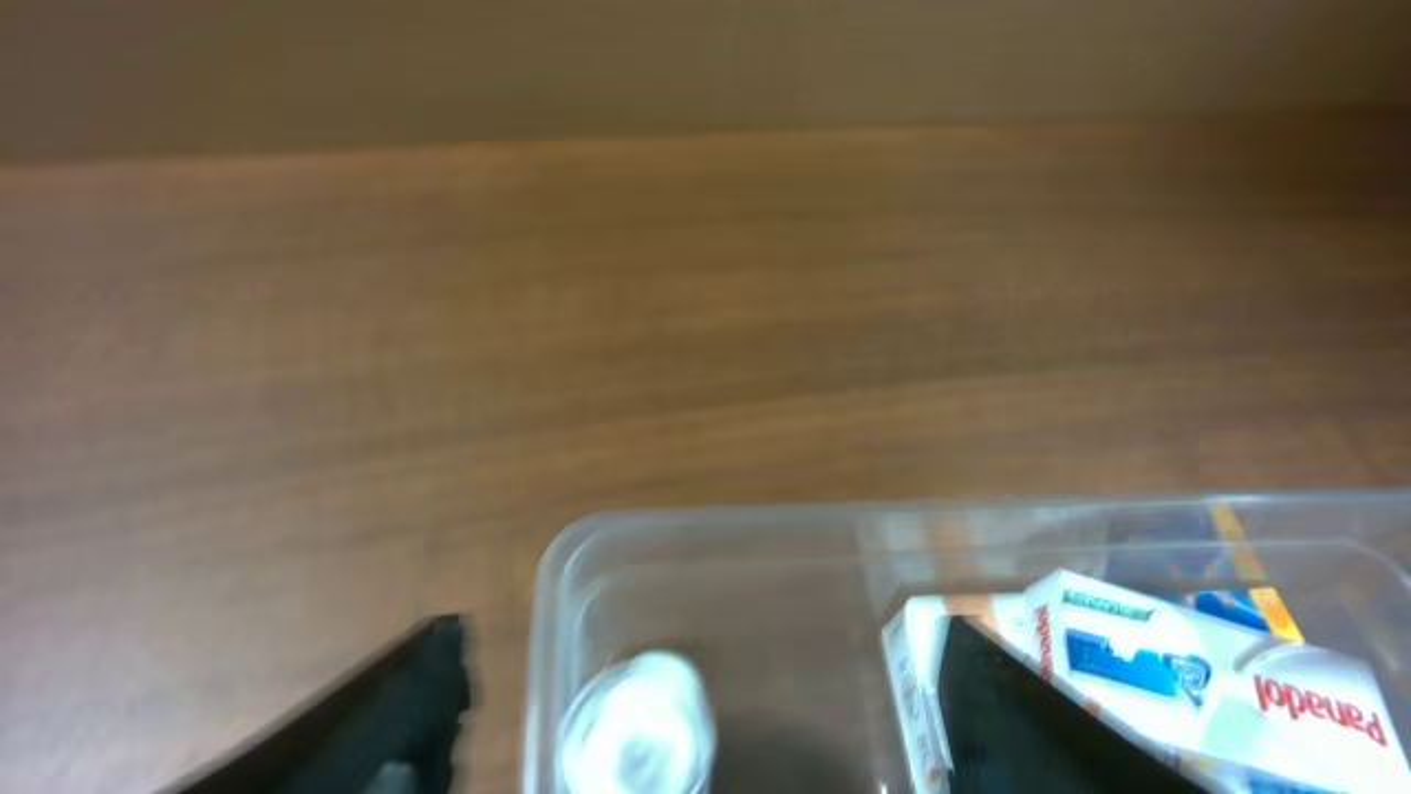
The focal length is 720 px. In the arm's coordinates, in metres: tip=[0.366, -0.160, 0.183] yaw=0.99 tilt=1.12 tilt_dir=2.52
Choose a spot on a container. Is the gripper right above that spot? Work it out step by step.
Container: pixel (796, 698)
Where the gripper would land: below the image
Offset right in the image ≈ 0.055 m
Offset up in the image ≈ 0.048 m
Image right, in the arm's axes = (cos(yaw), sin(yaw)) = (cos(0.99), sin(0.99)) = (0.549, 0.836)
Image up, in the arm's axes = (-sin(yaw), cos(yaw)) = (-0.836, 0.549)
Move = offset right × image right + offset up × image up = 0.055 × (0.549, 0.836) + 0.048 × (-0.836, 0.549) = (-0.010, 0.072) m
Goal = tip + move = (0.366, -0.160) + (-0.010, 0.072) = (0.356, -0.088) m
Distance to move = √((-0.010)² + 0.072²) = 0.073 m
Lined up (within 0.02 m)? 0.073 ≥ 0.02, so no
